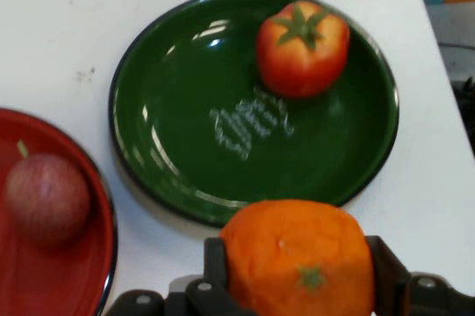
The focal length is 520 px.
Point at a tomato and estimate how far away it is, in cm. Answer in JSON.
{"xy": [302, 42], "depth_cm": 39.3}
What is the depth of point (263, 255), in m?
0.16
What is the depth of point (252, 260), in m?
0.16
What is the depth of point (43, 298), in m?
0.39
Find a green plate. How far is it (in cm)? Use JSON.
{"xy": [207, 142], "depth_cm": 43.3}
